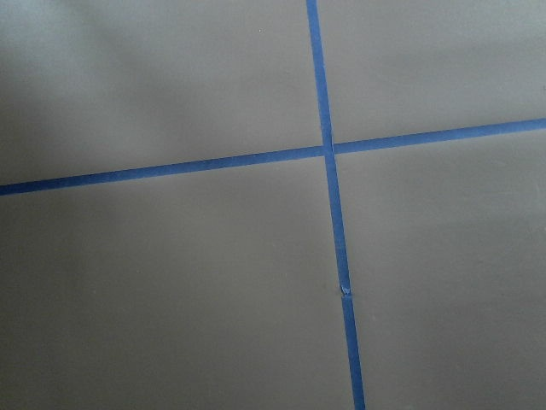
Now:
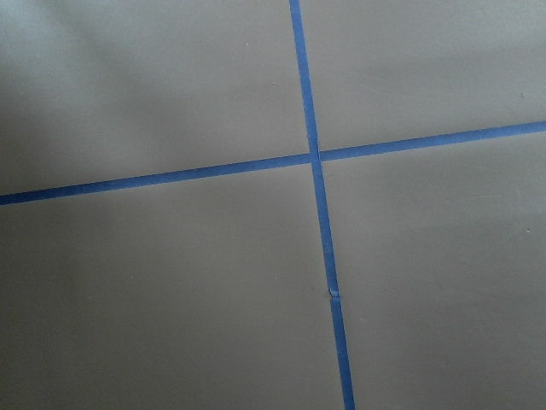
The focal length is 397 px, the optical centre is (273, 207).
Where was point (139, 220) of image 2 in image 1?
[145, 213]
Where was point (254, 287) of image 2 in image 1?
[264, 283]
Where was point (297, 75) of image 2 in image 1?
[311, 64]
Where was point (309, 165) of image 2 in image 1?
[322, 158]
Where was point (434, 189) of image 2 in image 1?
[451, 184]
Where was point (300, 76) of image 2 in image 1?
[314, 65]
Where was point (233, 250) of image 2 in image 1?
[242, 245]
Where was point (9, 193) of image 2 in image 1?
[11, 182]
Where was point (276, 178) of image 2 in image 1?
[288, 171]
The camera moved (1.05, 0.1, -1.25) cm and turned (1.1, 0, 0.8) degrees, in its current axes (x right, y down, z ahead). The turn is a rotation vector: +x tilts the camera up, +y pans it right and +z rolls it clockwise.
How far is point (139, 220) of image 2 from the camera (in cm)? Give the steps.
In image 1: (145, 213)
Lens distortion: small
With the camera's turn undone = (145, 213) rotated by (-1.1, 0, -0.8) degrees = (145, 222)
Shift in x = 145 - 139 = 6 px, too small to triangulate
Estimated depth ≈ 39.3 cm
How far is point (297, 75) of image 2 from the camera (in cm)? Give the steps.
In image 1: (311, 64)
Lens distortion: small
With the camera's turn undone = (311, 64) rotated by (-1.1, 0, -0.8) degrees = (309, 72)
Shift in x = 309 - 297 = 12 px
Pixels from centre = 309 - 273 = 36 px
Depth = (focal length · move right - pixels from centre · move ahead) / shift = (397 · 1.05 - 36 · (-1.25)) / 12 = (416.85 - (-45)) / 12 = 461.85 / 12 = 38.5 cm
